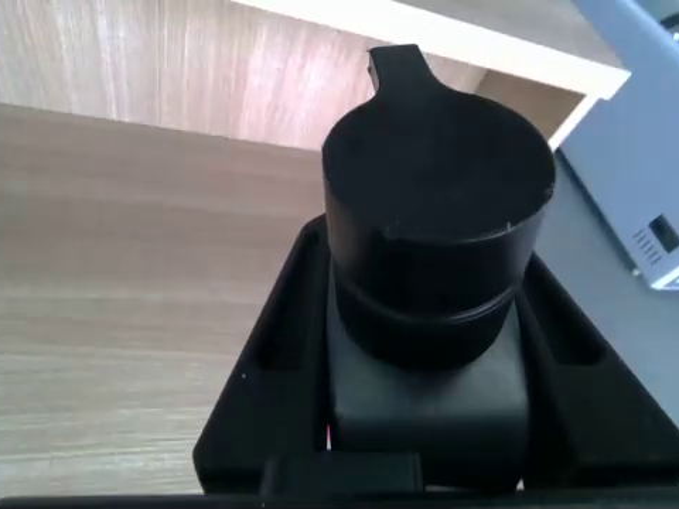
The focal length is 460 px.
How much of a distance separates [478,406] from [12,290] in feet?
1.329

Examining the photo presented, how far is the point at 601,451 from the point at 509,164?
0.146ft

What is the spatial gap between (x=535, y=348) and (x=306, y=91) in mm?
451

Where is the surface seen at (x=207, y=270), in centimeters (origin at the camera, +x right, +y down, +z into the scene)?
(-12.3, 1.5, 43.8)

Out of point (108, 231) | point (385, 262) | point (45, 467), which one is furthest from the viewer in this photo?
point (108, 231)

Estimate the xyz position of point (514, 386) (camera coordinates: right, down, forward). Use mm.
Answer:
(30, 22, 76)

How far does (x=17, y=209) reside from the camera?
410 mm

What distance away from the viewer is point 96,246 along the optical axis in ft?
1.364

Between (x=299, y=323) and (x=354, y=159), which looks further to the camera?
(x=299, y=323)

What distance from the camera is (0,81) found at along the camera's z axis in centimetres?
42.2

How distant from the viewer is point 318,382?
8.1cm

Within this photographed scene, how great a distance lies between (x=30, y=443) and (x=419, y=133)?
356 millimetres

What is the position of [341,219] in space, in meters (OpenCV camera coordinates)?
(0.000, -0.005, 0.063)

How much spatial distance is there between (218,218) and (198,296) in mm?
94

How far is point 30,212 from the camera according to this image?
41.2cm

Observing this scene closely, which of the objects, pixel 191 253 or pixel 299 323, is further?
pixel 191 253

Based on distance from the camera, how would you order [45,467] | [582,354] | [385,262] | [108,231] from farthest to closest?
[108,231], [45,467], [582,354], [385,262]

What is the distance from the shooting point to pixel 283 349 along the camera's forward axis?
8.8 centimetres

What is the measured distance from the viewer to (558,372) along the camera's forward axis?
0.250 ft

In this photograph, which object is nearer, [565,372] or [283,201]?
[565,372]

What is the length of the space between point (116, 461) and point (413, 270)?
34.0 centimetres

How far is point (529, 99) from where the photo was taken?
41.7cm

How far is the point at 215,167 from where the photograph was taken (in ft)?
1.679
